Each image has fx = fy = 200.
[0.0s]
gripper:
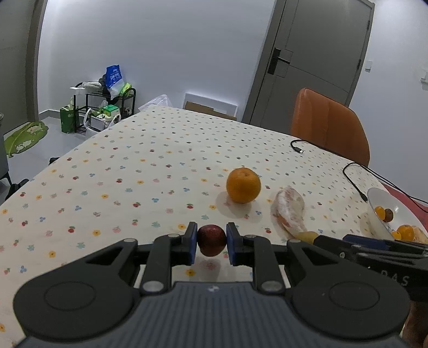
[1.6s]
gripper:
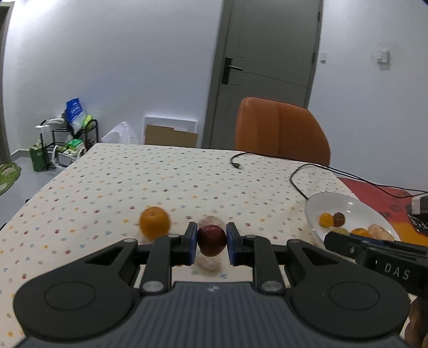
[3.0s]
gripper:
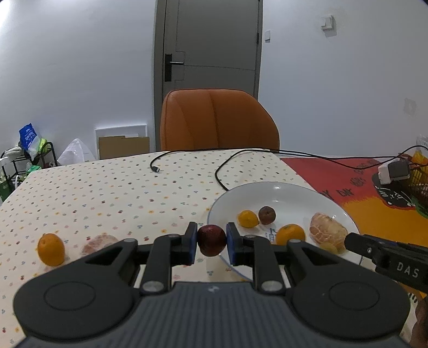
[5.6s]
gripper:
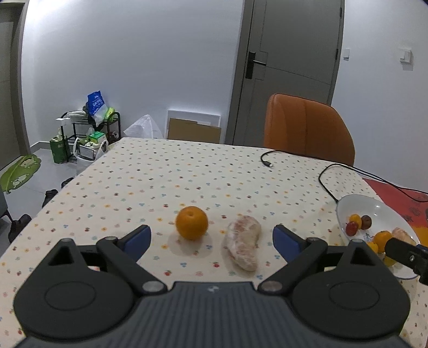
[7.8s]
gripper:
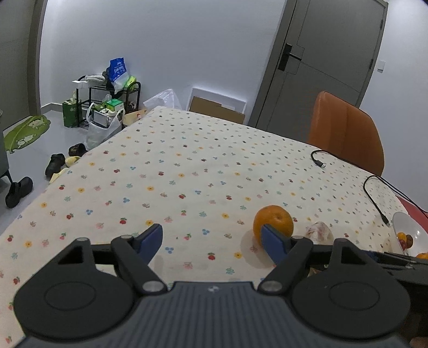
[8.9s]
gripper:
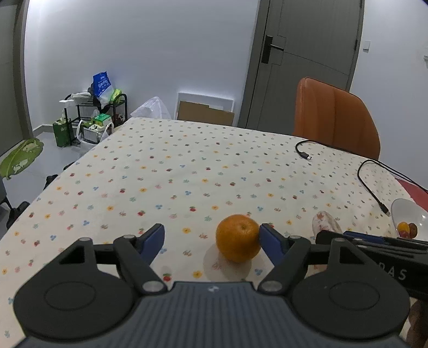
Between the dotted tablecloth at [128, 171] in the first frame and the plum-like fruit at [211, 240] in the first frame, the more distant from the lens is the dotted tablecloth.
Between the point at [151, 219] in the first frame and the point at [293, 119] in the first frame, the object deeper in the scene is the point at [293, 119] in the first frame.
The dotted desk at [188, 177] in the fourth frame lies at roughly 37.9 cm from the camera.
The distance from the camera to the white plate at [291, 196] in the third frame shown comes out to 31.1 cm.
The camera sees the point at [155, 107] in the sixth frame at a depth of 142.5 cm.
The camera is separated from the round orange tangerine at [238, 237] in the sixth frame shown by 15.4 cm.
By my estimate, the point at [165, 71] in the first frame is 155.0 cm from the camera.
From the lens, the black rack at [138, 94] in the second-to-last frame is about 160.6 cm away.
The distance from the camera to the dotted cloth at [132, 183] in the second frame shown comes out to 35.2 cm.
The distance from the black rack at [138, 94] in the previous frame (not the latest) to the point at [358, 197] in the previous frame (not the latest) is 176.2 cm.
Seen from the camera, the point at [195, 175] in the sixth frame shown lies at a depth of 27.7 cm.
